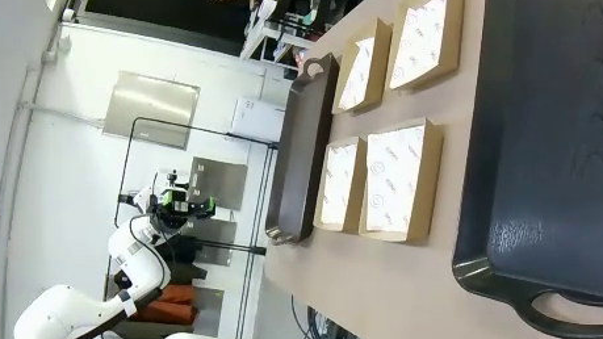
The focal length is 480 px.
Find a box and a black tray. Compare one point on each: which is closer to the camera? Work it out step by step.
Box: at (402, 154), depth ≈ 58.1 cm
Black tray: at (314, 126), depth ≈ 93.7 cm
Compare the depths: 58.1 < 93.7
Answer: box
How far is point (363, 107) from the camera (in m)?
0.772
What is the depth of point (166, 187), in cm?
101.9
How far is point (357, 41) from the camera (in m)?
0.788
